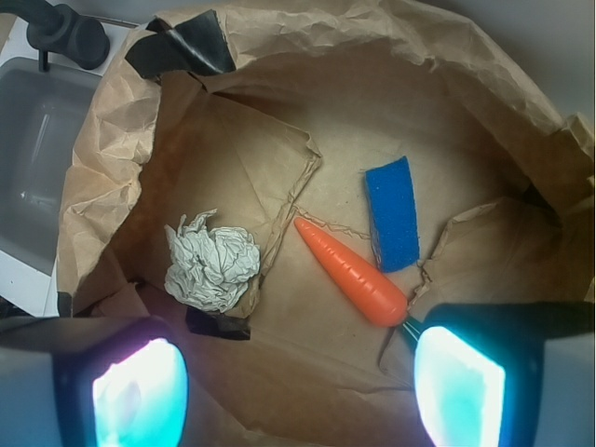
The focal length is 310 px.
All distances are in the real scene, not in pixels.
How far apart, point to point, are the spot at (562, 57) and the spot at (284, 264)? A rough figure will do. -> About 25 cm.
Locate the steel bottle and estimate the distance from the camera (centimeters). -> No steel bottle in view.
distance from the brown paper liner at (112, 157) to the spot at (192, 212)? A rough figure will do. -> About 11 cm.
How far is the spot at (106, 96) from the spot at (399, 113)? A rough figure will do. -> About 17 cm.
